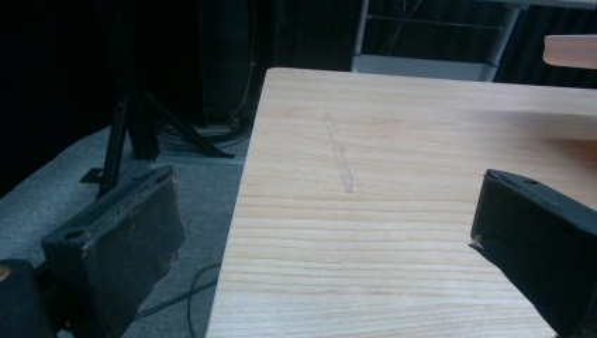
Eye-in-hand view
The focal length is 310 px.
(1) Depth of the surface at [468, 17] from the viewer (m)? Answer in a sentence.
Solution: The depth is 1.32 metres.
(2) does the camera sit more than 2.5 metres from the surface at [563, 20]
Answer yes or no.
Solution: no
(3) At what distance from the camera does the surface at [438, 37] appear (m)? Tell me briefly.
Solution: 1.36 metres, roughly.
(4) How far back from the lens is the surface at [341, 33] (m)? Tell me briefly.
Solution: Approximately 1.32 metres.
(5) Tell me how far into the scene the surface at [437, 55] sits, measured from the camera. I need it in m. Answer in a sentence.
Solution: It's roughly 1.39 metres from the lens.
